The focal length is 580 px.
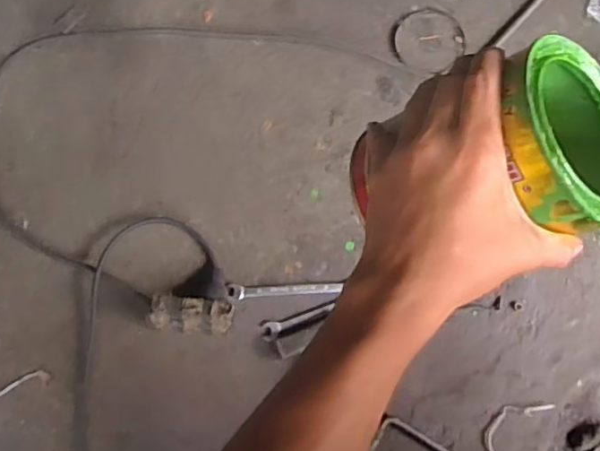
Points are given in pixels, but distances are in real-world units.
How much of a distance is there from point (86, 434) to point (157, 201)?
0.268 m

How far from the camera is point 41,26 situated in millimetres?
741

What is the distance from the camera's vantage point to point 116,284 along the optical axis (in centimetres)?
66.7

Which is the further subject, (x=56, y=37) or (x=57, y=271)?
(x=56, y=37)

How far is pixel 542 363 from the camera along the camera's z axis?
693 mm

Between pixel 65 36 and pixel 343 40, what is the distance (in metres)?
0.373

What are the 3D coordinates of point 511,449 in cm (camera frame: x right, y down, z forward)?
(23.3, 24.3, 68.2)

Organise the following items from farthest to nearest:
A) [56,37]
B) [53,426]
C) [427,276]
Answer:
1. [56,37]
2. [53,426]
3. [427,276]

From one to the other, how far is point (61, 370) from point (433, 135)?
1.834 feet

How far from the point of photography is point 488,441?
677mm

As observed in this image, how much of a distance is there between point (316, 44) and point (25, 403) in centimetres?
55.8

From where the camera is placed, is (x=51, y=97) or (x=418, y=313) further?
(x=51, y=97)

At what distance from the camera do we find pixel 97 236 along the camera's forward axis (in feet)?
2.248

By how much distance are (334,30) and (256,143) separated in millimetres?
196

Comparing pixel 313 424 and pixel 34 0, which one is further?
pixel 34 0

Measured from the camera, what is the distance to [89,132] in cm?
71.0

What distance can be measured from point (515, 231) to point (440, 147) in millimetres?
55

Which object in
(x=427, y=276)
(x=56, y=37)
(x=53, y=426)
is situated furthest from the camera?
(x=56, y=37)

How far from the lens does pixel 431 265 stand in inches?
10.61

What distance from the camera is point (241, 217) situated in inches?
27.91

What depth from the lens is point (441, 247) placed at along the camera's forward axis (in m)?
0.270

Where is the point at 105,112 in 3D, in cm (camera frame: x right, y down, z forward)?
(-24.8, -14.5, 71.4)

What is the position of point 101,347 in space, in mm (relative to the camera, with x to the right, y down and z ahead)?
(-225, 135, 666)
